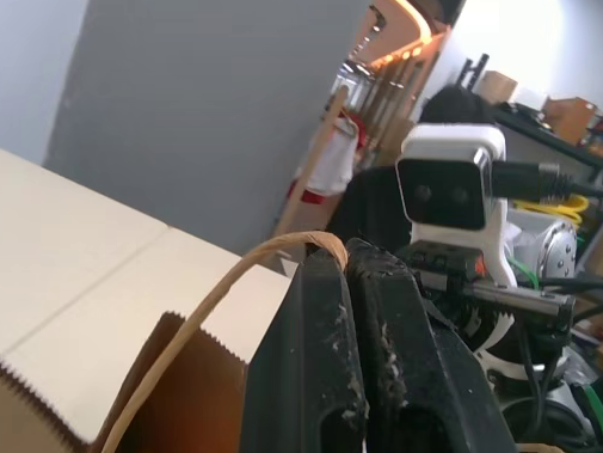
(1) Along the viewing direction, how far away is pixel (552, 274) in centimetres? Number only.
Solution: 29.9
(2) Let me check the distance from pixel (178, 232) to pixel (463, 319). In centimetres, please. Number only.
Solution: 57.8
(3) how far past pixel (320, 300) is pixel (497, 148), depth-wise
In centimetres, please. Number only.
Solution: 13.4
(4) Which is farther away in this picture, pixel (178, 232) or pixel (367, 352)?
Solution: pixel (178, 232)
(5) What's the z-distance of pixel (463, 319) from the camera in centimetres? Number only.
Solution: 23.5
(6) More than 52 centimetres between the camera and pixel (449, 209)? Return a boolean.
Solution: False
